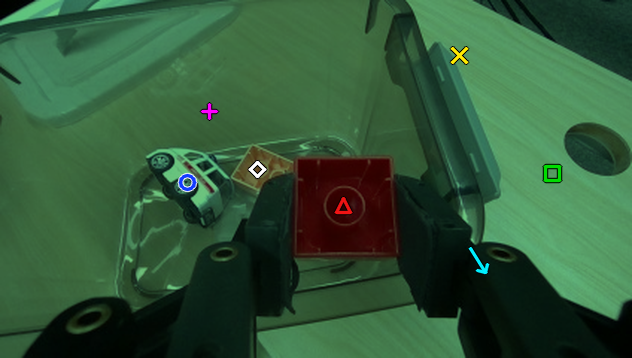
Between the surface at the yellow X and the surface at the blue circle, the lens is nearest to the surface at the blue circle.
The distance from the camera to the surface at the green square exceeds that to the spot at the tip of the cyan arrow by 19 centimetres.
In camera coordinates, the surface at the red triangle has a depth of 11 centimetres.
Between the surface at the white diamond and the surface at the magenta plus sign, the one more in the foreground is the surface at the white diamond.
